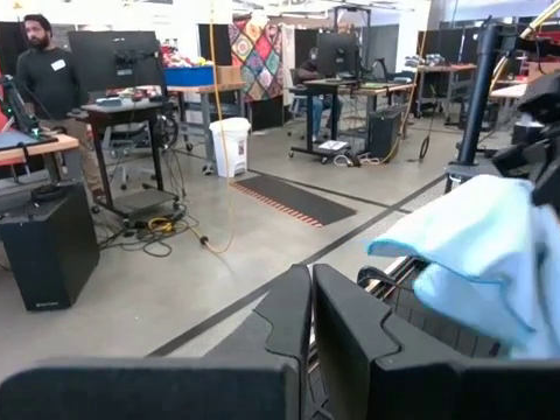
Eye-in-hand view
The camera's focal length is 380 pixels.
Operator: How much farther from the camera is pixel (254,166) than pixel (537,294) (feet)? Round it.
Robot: Pixel (254,166) sits 14 feet further back.
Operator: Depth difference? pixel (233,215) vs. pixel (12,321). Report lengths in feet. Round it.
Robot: Pixel (233,215) is farther by 4 feet.
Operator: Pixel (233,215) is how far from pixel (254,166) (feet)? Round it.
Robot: About 4 feet apart.
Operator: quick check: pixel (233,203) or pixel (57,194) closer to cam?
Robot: Pixel (57,194), I think.
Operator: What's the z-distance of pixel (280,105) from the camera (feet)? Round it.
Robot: About 20 feet.
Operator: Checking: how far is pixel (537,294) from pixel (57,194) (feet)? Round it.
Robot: About 8 feet apart.
